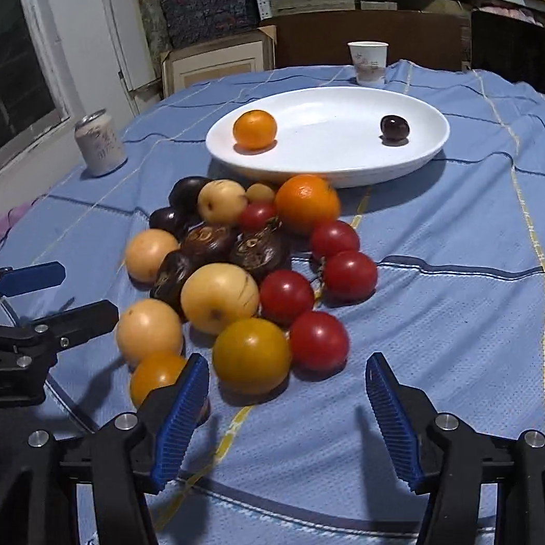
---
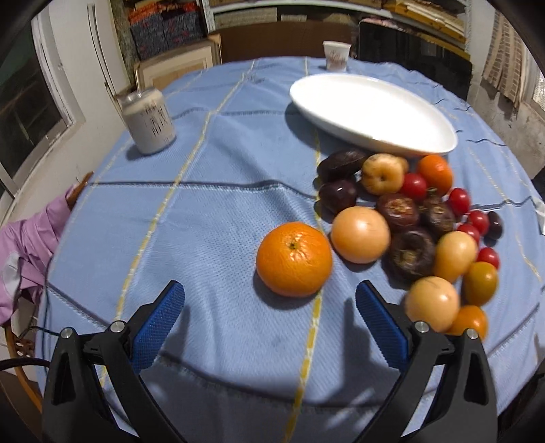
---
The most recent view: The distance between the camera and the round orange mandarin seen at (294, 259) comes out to 11 cm.
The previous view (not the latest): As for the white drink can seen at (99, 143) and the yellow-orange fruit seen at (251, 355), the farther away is the white drink can.
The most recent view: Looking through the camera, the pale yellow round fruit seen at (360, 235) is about 13 cm away.
